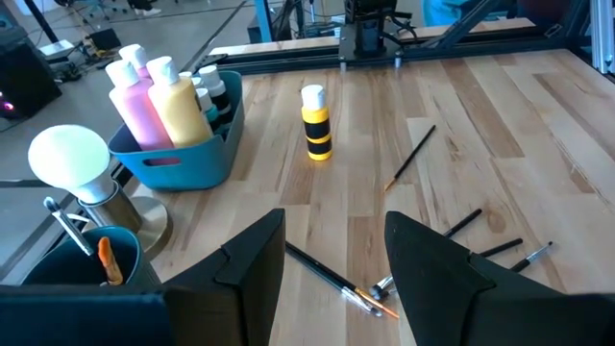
Q: Can you tell how far the spot at pixel (36, 239) is from the camera? Report lengths in meters. A rough figure will do. Return JSON.
A: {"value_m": 1.6}
Q: How far into the scene is the bin located at (183, 153), counting from the camera? Report lengths in meters. A rough figure will do. Return JSON.
A: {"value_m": 0.4}
Q: Distance of the dark cup located at (83, 259) relative to the spot at pixel (289, 22)? Report lengths in meters. A rough figure will do. Return JSON.
A: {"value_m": 2.5}
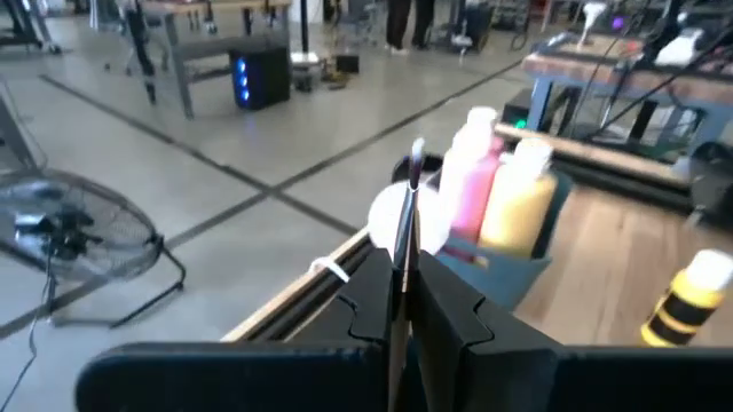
Q: Can you tell how far the spot at pixel (643, 221) is from the camera? Report lengths in meters. A rough figure will do. Return JSON.
A: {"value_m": 0.5}
Q: How far into the scene is the spot at pixel (324, 190), counting from the camera? Report lengths in meters. A rough figure will do. Return JSON.
A: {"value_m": 2.2}
Q: Distance of the spot at pixel (670, 69) relative to the spot at pixel (643, 221)? Report lengths in meters. A rough figure will do. Return JSON.
A: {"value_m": 1.2}
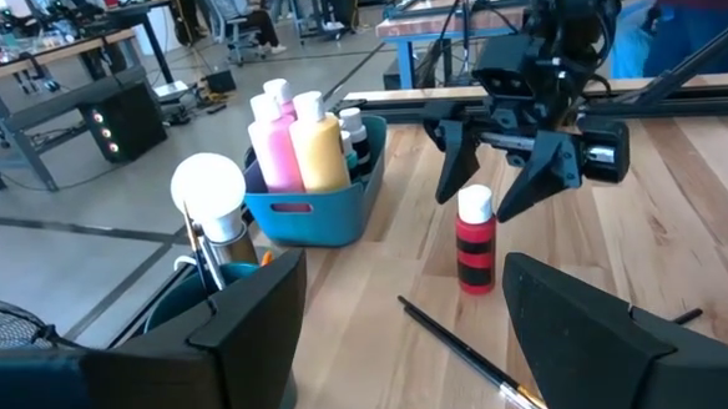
Q: Can you tell how far the red paint bottle located at (476, 243) is from the camera? Report lengths in meters. A rough figure will do. Return JSON.
A: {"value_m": 0.3}
Q: How far into the scene is the spot at pixel (43, 210), counting from the camera? Report lengths in meters. A rough figure will do. Return JSON.
A: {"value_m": 2.7}
Q: Distance of the spot at pixel (24, 35) relative to the red paint bottle located at (476, 243)? Report lengths in meters. A rough figure will do. Return JSON.
A: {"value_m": 3.9}
